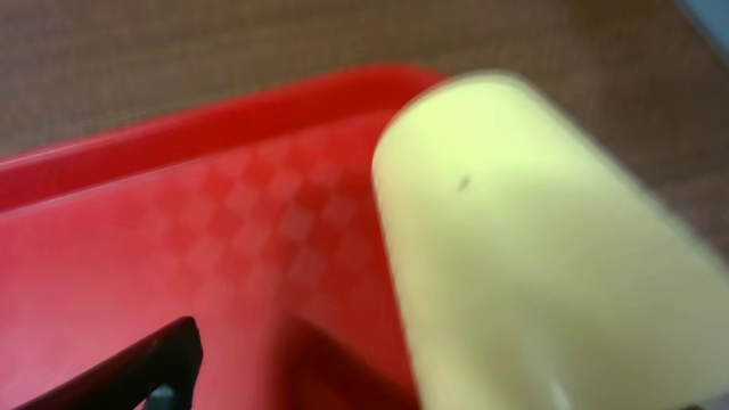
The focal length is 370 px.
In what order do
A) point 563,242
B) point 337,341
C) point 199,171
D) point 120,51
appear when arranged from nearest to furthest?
point 563,242, point 337,341, point 199,171, point 120,51

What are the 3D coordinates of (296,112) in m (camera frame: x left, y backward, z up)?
(0.029, -0.154, 0.039)

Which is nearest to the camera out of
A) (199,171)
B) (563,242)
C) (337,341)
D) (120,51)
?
(563,242)

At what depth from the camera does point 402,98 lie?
16.0 cm

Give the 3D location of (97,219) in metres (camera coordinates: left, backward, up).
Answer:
(0.105, -0.144, -0.005)

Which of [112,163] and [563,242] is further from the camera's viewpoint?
[112,163]

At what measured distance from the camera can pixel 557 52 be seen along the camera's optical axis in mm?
189

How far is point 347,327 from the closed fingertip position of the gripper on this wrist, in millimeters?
36

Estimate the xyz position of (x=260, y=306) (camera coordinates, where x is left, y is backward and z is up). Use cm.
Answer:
(3.8, -13.2, -3.6)

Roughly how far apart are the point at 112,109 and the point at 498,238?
6.89 inches

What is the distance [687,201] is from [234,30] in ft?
0.743

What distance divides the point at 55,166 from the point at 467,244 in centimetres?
15.3

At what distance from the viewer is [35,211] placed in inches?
5.68

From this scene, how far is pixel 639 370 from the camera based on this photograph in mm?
89

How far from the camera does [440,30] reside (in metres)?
0.194

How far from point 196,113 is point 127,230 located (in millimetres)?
53

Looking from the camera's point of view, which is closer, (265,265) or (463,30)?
(265,265)

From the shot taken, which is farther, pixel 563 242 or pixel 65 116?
pixel 65 116

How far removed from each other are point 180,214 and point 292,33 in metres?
0.109

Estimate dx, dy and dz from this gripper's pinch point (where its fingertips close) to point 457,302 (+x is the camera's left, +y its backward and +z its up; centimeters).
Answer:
(-2.5, -0.2, 0.8)

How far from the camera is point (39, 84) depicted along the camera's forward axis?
0.568 feet

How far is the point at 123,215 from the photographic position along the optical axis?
0.145 m

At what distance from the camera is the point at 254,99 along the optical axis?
14.6cm

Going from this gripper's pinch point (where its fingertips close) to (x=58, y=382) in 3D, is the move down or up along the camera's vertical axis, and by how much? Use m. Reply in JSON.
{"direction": "down", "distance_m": 0.024}

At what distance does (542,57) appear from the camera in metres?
0.187

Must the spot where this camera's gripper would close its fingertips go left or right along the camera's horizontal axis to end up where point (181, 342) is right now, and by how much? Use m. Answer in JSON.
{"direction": "left", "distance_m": 0.042}

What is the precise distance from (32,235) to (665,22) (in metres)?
0.318
